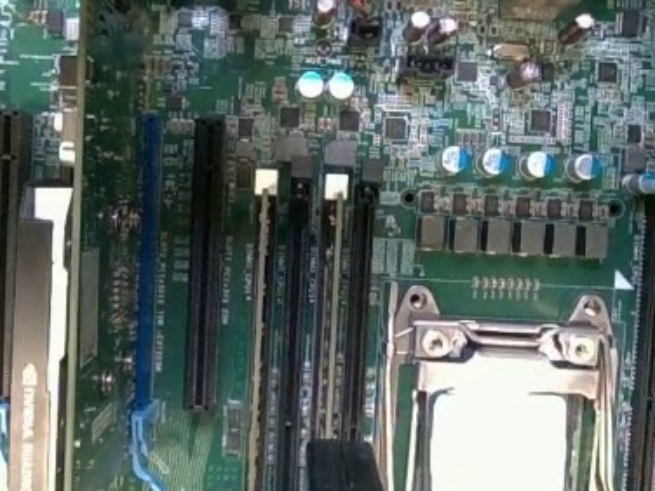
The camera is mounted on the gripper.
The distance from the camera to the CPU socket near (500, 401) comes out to 22 cm.
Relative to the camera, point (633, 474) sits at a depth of 23 cm.
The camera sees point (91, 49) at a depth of 15 cm.
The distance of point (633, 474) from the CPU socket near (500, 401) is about 5 cm.
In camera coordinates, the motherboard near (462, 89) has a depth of 22 cm.
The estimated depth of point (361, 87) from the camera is 22 cm.
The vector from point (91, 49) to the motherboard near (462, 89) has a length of 12 cm.
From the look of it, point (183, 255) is 22 cm from the camera.
